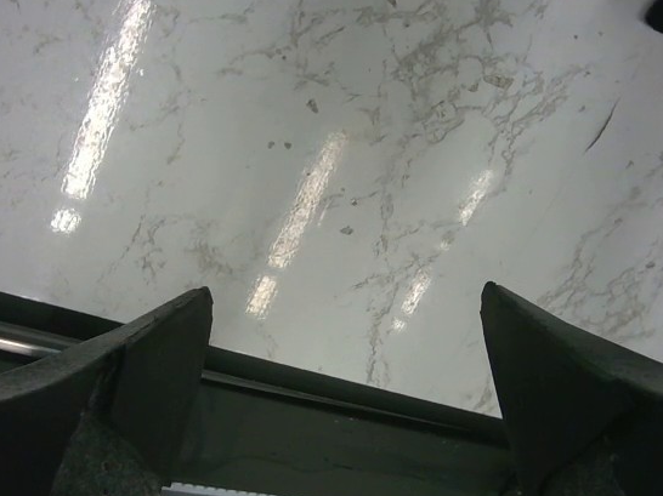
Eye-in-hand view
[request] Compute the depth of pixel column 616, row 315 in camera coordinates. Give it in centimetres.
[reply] ~50.8 cm
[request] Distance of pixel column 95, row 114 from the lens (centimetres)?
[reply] ~31.5 cm
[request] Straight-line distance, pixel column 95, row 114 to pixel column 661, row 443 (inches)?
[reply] ~13.4 in
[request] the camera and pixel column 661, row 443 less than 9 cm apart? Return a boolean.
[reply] true
